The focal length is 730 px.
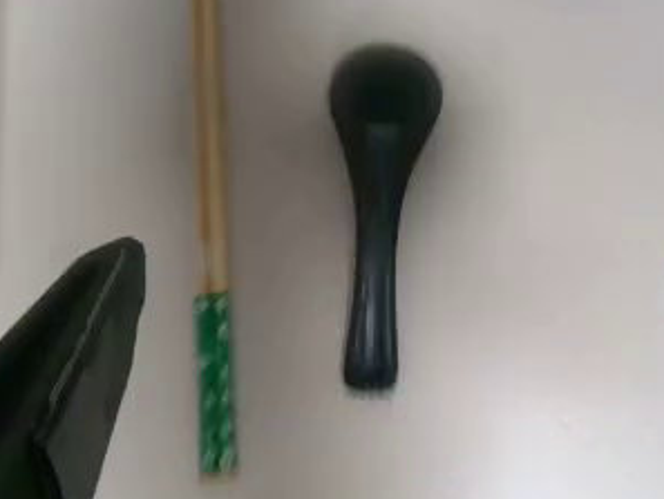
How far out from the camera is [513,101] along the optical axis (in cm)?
31.4

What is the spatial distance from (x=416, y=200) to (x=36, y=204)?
0.543 ft

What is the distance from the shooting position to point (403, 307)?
31.2 cm

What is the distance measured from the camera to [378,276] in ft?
0.986

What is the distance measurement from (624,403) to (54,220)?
0.260 meters

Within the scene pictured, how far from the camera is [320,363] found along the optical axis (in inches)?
12.39

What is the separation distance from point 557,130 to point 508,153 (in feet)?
0.076

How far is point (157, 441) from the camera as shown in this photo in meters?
0.316

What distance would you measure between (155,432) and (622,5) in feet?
0.897

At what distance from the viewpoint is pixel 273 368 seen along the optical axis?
0.315 meters

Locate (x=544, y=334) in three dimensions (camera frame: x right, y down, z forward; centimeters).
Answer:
(9.2, 3.7, 30.8)

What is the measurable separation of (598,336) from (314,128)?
0.153 m

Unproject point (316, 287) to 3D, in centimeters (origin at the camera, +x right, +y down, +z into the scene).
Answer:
(-0.6, 1.7, 31.8)

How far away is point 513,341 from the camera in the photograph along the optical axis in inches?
12.16

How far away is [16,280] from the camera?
321mm

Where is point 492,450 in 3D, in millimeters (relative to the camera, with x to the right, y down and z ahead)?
(70, 87, 307)

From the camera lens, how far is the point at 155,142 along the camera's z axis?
1.065ft
